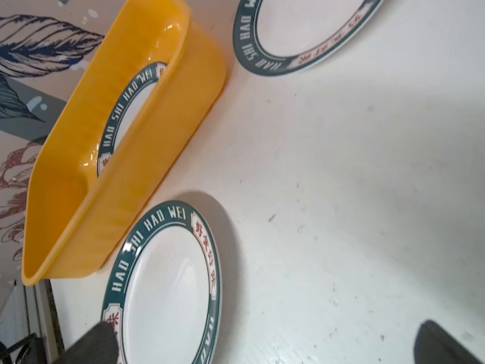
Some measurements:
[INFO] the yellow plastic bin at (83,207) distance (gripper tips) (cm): 27.3
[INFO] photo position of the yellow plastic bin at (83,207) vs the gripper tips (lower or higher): higher
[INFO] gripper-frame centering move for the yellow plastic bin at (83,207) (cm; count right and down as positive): [-17.8, 8.4]
